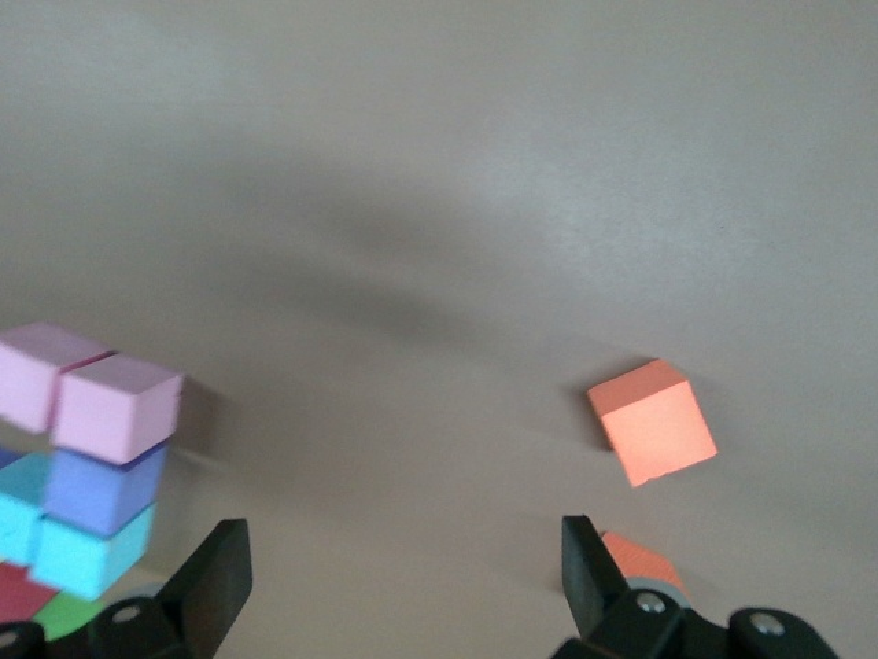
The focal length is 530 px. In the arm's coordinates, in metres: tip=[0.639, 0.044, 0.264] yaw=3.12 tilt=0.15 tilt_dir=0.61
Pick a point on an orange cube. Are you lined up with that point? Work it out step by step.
Orange cube: at (648, 408)
Spot straight below the gripper: (465, 338)
Offset right in the picture: about 0.131 m
Offset up in the picture: about -0.035 m
Picture right, in the arm's axes = (cos(yaw), sin(yaw)) = (cos(3.12), sin(3.12)) = (-1.000, 0.022)
Picture up, in the arm's axes = (-sin(yaw), cos(yaw)) = (-0.022, -1.000)
Move = offset right * picture right + offset up * picture up = 0.131 * (-1.000, 0.022) + (-0.035) * (-0.022, -1.000) = (-0.130, 0.038) m
Goal = tip + move = (0.639, 0.044) + (-0.130, 0.038) = (0.509, 0.082) m
Length of the move = sqrt((-0.130)^2 + 0.038^2) = 0.135 m
Lined up (within 0.02 m)? 0.135 >= 0.02, so no
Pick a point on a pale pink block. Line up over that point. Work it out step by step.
Pale pink block: at (120, 401)
Spot straight below the gripper: (465, 338)
Offset right in the picture: about -0.254 m
Offset up in the picture: about -0.037 m
Picture right, in the arm's axes = (cos(yaw), sin(yaw)) = (cos(3.12), sin(3.12)) = (-1.000, 0.022)
Picture up, in the arm's axes = (-sin(yaw), cos(yaw)) = (-0.022, -1.000)
Move = offset right * picture right + offset up * picture up = -0.254 * (-1.000, 0.022) + (-0.037) * (-0.022, -1.000) = (0.255, 0.031) m
Goal = tip + move = (0.639, 0.044) + (0.255, 0.031) = (0.894, 0.075) m
Length of the move = sqrt(0.255^2 + 0.031^2) = 0.257 m
Lined up already (within 0.02 m)? 0.257 >= 0.02, so no
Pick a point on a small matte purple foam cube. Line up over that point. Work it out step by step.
Small matte purple foam cube: at (96, 494)
Spot straight below the gripper: (465, 338)
Offset right in the picture: about -0.291 m
Offset up in the picture: about -0.119 m
Picture right, in the arm's axes = (cos(yaw), sin(yaw)) = (cos(3.12), sin(3.12)) = (-1.000, 0.022)
Picture up, in the arm's axes = (-sin(yaw), cos(yaw)) = (-0.022, -1.000)
Move = offset right * picture right + offset up * picture up = -0.291 * (-1.000, 0.022) + (-0.119) * (-0.022, -1.000) = (0.294, 0.113) m
Goal = tip + move = (0.639, 0.044) + (0.294, 0.113) = (0.933, 0.157) m
Length of the move = sqrt(0.294^2 + 0.113^2) = 0.315 m
Lined up already (within 0.02 m)? 0.315 >= 0.02, so no
